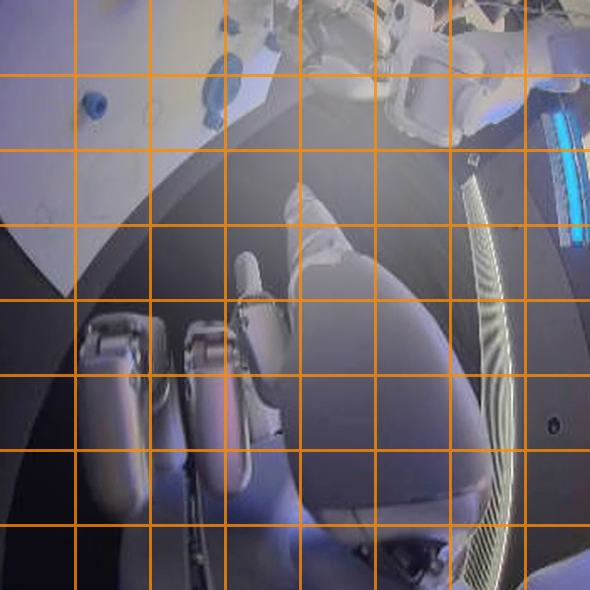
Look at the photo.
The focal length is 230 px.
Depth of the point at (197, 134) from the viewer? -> about 0.25 meters
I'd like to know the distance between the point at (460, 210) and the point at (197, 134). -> about 2.74 meters
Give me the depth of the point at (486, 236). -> about 1.73 meters
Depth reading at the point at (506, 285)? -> about 1.33 meters
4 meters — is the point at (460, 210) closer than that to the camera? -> yep
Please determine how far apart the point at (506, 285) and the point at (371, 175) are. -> about 1.36 meters
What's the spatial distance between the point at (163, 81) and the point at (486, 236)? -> about 2.60 meters
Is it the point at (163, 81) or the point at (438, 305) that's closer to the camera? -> the point at (163, 81)
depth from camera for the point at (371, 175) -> about 1.29 meters
